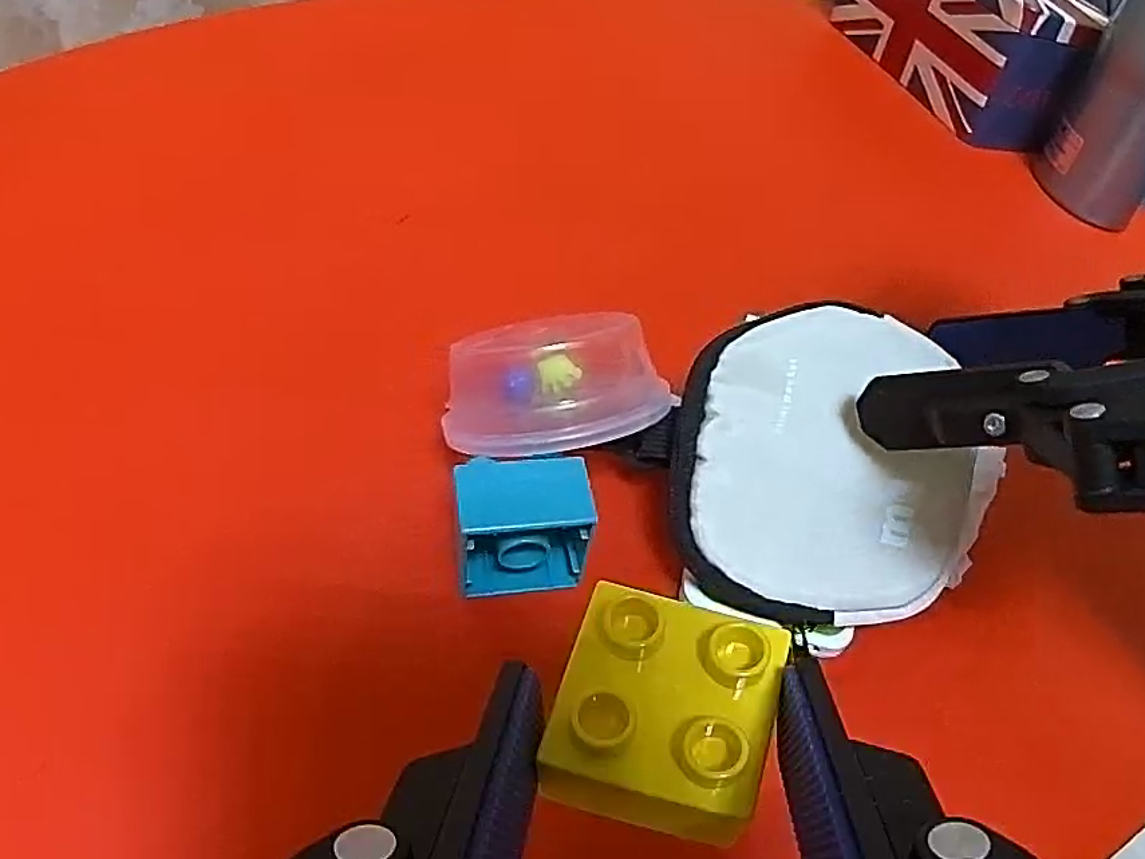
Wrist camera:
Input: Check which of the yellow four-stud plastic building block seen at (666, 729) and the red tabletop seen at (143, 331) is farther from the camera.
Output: the red tabletop
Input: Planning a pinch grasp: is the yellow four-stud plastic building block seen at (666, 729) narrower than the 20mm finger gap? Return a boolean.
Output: false
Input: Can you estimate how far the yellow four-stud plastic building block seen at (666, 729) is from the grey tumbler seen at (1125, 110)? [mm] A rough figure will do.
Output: 413mm
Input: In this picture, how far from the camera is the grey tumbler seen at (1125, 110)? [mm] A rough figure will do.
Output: 351mm
